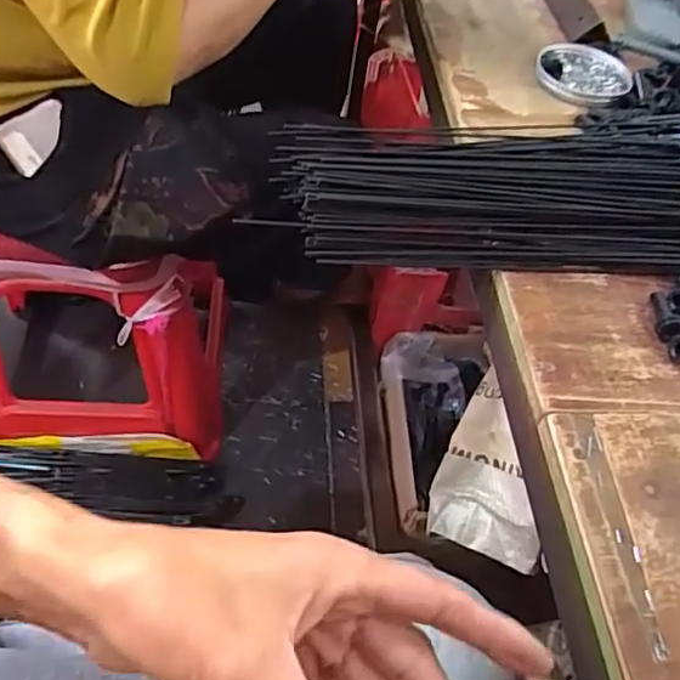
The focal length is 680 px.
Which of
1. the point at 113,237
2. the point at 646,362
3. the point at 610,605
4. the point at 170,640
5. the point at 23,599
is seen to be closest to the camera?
the point at 170,640

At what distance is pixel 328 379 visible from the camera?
1281 millimetres

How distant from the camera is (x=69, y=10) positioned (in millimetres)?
473

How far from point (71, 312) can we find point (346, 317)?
530mm

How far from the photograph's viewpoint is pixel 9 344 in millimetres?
1227

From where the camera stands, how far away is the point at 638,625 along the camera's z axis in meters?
0.33

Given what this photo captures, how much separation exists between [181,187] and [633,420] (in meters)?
0.50

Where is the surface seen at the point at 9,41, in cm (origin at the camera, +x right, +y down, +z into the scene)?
(-29.6, -26.8, 60.9)

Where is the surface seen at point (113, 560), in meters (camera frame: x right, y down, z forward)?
(-0.075, 0.073, 0.229)

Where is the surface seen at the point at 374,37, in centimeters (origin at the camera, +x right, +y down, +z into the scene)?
(5.5, -48.2, 106.3)

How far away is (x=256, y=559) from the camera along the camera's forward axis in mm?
239

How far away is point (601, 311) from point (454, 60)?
0.30 meters

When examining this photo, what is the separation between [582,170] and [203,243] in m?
0.41

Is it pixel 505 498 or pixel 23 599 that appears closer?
pixel 23 599

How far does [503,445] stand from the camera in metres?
0.85

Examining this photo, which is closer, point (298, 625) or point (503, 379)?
point (298, 625)

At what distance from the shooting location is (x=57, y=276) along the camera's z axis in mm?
823

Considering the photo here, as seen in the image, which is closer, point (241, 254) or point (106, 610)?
point (106, 610)

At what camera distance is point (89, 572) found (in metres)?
0.23

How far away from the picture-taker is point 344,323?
4.270 feet

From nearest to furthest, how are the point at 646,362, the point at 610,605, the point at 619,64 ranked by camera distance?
the point at 610,605
the point at 646,362
the point at 619,64

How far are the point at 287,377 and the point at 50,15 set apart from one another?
2.636ft

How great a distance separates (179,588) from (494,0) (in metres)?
0.70
